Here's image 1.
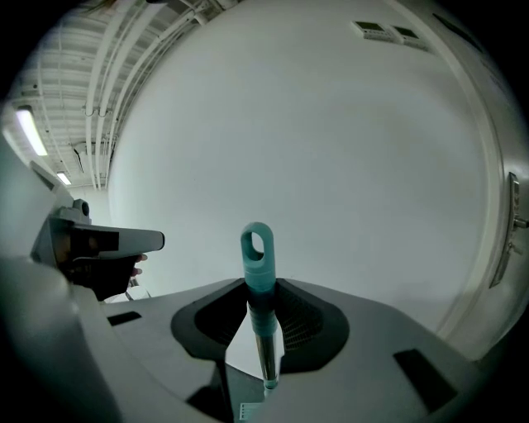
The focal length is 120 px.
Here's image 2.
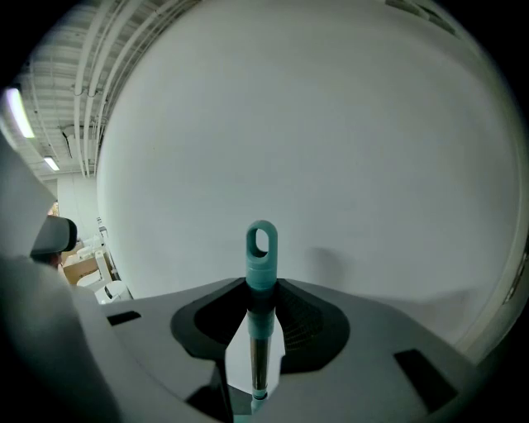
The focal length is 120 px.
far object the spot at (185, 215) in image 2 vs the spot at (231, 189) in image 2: the spot at (185, 215) in image 2
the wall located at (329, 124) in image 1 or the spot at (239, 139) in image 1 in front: the wall located at (329, 124) in image 1
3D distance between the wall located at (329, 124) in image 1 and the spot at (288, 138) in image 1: 7.5 centimetres
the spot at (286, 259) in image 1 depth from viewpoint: 23.2 centimetres
